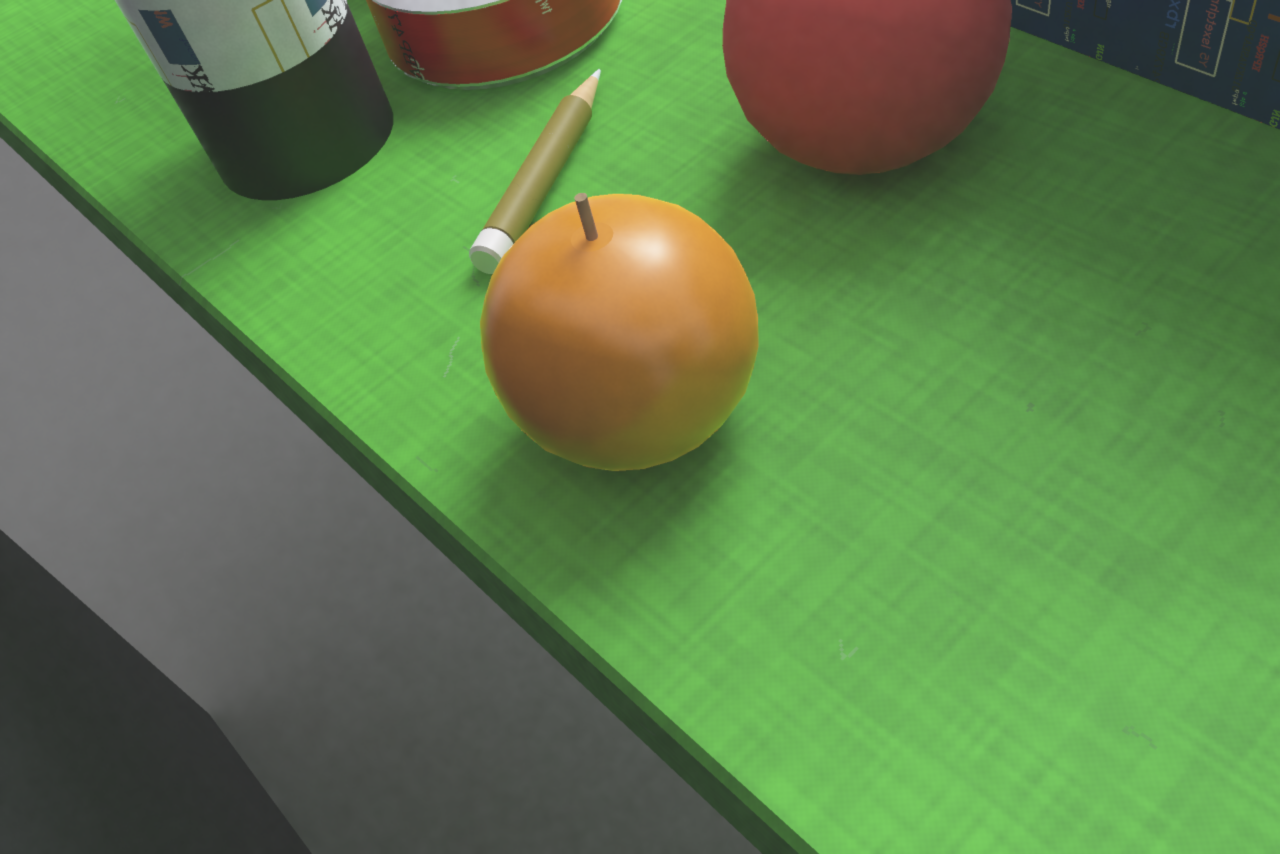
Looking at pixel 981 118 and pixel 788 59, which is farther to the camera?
pixel 981 118

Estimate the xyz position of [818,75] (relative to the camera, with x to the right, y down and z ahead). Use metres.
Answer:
(0.042, -0.083, 0.259)

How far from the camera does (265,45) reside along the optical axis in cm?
30.8

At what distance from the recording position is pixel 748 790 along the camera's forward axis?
200mm

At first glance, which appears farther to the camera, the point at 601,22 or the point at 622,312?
the point at 601,22

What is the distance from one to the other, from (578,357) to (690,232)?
0.036 metres

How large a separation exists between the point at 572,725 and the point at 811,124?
998 millimetres

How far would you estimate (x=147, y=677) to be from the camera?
1073mm

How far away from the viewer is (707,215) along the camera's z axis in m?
0.303

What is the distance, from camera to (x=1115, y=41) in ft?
0.998

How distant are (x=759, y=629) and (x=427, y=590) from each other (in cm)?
114.9

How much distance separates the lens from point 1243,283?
253mm

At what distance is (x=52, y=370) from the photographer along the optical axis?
1719 mm

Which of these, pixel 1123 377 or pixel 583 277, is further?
pixel 1123 377

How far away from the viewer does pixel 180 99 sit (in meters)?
0.325

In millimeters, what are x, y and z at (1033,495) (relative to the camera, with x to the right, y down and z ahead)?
(82, 14, 228)

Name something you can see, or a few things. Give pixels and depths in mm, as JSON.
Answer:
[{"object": "pen", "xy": [534, 177], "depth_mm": 312}]

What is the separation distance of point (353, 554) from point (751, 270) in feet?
3.864
